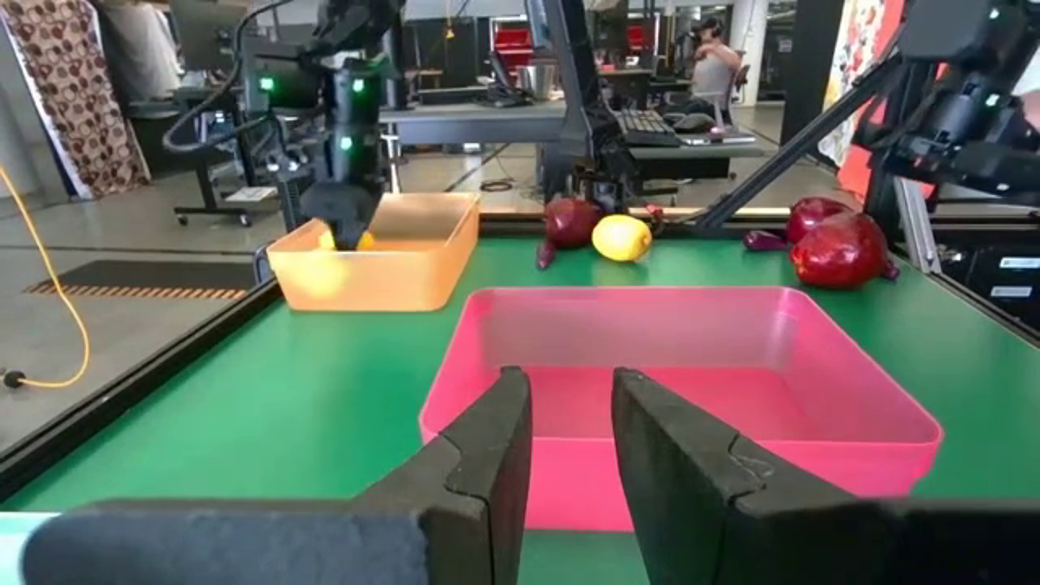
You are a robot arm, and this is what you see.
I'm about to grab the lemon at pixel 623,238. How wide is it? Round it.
7 cm
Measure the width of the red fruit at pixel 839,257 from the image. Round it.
10 cm
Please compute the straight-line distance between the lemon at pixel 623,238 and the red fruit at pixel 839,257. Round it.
23 cm
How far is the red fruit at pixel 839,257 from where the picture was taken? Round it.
55 cm
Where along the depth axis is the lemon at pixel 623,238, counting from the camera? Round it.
64 cm
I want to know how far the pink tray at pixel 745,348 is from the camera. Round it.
42 cm
